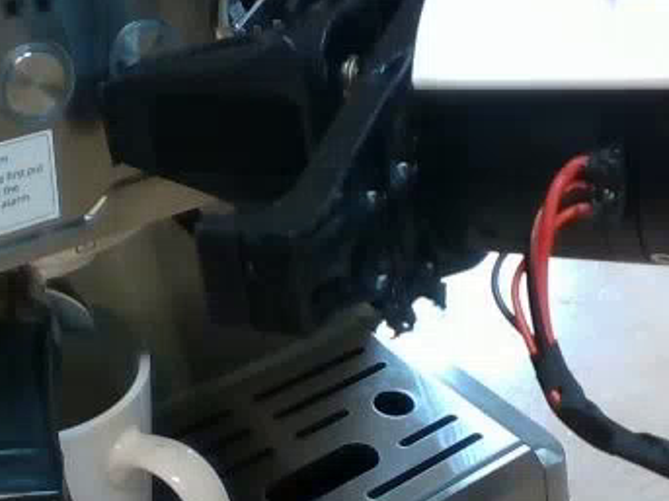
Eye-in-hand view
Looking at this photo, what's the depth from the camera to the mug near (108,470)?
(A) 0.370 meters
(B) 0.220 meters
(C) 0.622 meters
A
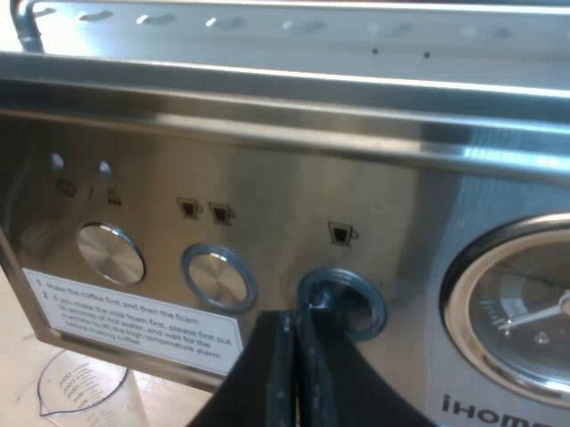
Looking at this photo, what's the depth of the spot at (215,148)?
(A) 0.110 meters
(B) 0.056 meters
A
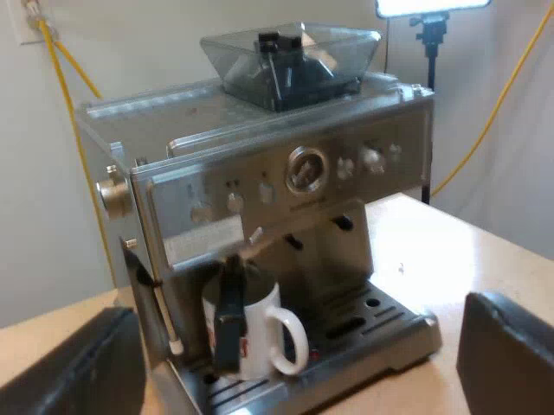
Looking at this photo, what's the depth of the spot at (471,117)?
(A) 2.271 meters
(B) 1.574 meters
B
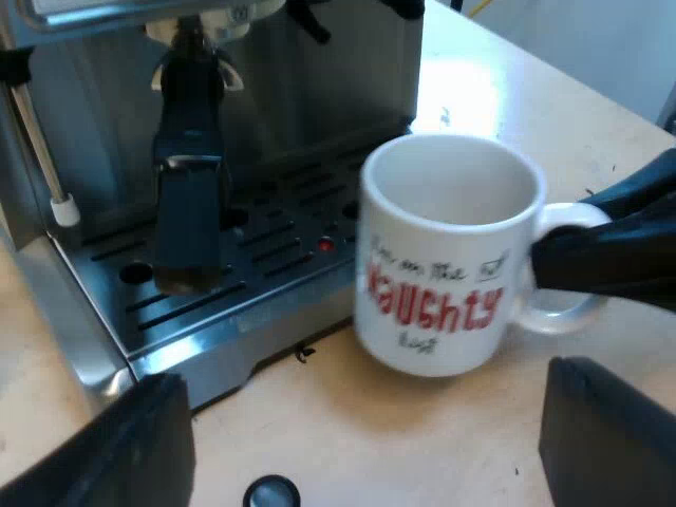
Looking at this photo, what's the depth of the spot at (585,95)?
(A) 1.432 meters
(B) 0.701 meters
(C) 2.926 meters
B
